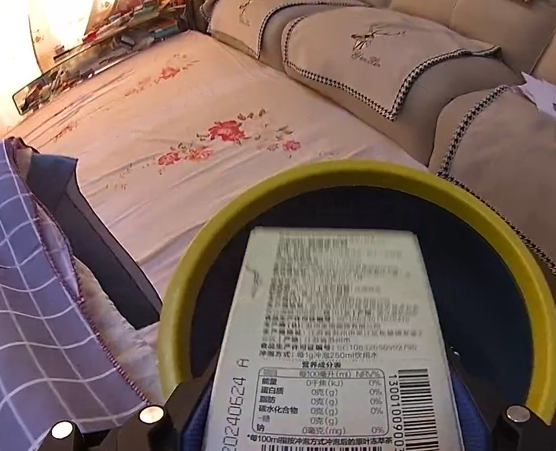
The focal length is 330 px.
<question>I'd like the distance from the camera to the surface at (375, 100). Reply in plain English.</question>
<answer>It's 0.842 meters away.</answer>
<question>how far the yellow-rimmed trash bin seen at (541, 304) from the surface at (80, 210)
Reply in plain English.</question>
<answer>Best guess: 0.469 meters.</answer>
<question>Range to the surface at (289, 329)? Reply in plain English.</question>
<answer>Its depth is about 0.098 meters.</answer>
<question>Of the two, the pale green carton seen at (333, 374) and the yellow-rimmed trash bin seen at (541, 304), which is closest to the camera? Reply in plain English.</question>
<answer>Should be the pale green carton.</answer>
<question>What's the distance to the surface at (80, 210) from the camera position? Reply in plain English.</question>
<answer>Looks like 0.368 meters.</answer>
